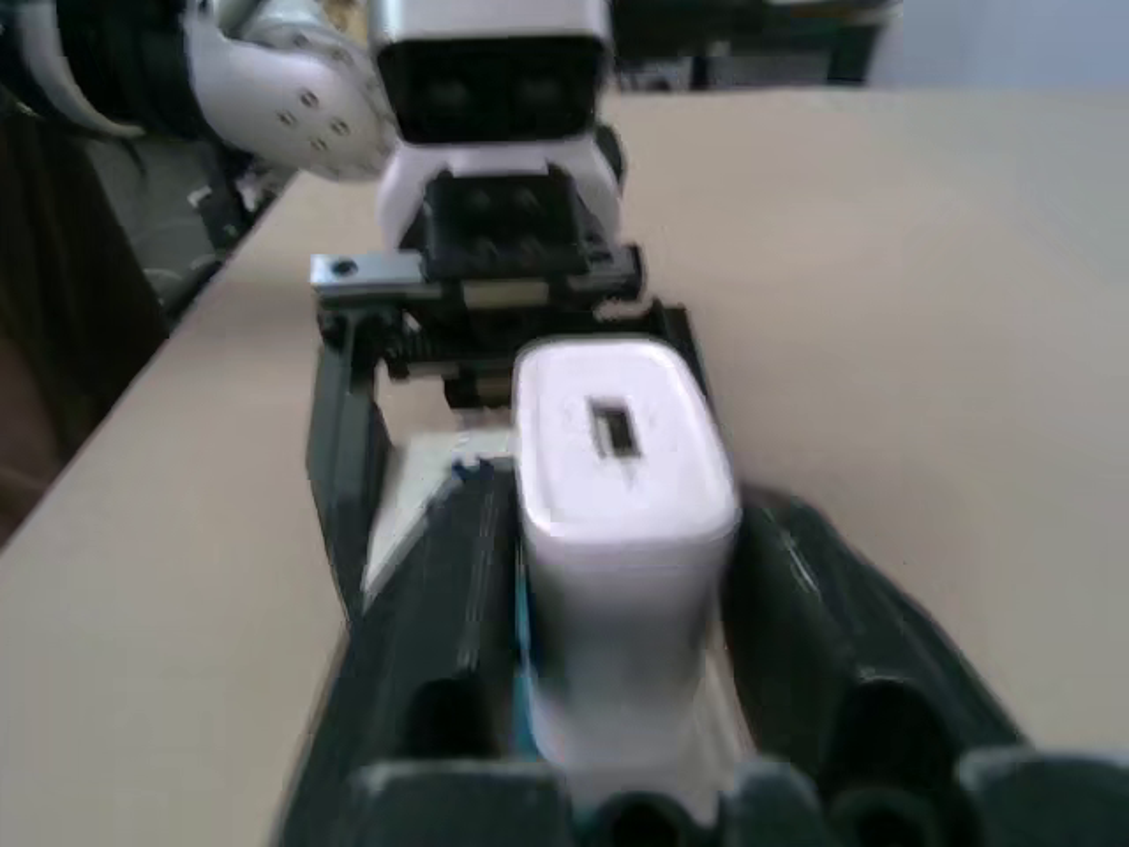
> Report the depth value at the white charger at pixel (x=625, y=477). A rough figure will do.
roughly 8cm
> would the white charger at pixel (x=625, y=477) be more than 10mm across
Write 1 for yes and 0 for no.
1
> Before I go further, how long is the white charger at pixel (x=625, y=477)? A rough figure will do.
roughly 6cm
